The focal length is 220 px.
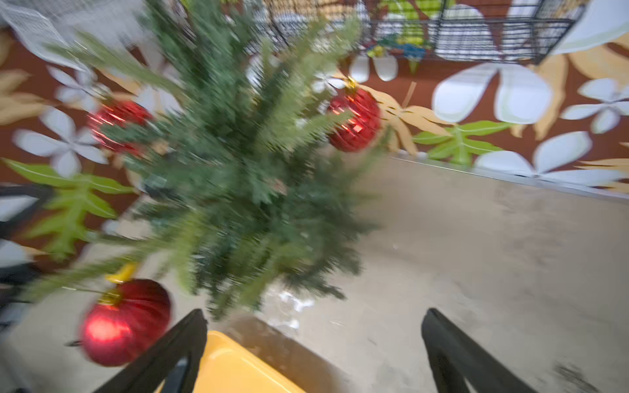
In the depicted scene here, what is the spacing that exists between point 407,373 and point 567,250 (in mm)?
345

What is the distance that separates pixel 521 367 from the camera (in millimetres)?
306

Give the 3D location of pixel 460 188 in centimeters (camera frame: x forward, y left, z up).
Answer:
(48.7, -32.6, 1.5)

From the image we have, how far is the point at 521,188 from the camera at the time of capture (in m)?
0.463

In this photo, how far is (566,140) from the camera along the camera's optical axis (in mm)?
417

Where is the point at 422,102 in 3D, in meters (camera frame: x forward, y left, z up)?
(0.482, -0.239, 0.191)

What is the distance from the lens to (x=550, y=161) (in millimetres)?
456

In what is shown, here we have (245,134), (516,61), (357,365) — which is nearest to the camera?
(245,134)

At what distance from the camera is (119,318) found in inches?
6.01

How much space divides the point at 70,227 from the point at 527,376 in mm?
961

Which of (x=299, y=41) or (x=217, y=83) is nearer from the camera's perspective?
(x=217, y=83)

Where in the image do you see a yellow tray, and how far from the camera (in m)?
(231, 367), 0.358 m

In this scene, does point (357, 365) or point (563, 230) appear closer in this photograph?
point (357, 365)

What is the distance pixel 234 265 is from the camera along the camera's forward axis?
247 mm

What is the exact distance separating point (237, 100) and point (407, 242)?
396 millimetres

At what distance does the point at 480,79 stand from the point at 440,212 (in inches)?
9.55

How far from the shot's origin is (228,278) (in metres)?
0.237

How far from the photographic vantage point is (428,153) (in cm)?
56.5
